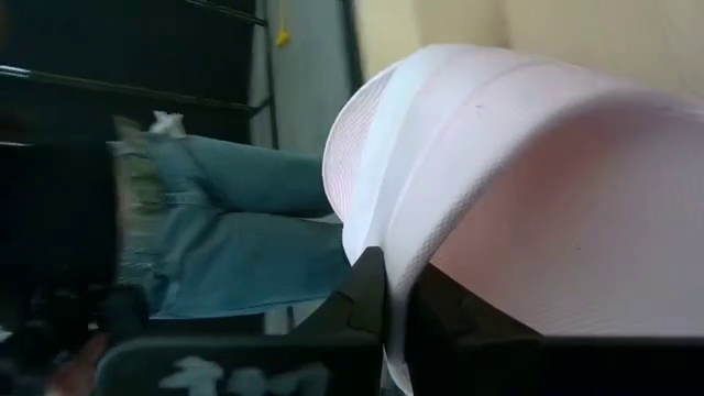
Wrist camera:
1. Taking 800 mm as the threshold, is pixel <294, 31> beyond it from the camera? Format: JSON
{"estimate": true}
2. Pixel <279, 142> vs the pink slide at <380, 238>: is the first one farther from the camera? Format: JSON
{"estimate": true}
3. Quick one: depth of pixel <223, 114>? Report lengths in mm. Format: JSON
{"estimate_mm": 2036}
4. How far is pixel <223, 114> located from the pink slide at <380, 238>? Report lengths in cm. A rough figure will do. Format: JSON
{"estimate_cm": 213}
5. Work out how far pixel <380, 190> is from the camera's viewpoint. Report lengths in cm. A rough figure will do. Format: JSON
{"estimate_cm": 12}
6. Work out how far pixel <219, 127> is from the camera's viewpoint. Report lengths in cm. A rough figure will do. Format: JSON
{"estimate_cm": 203}
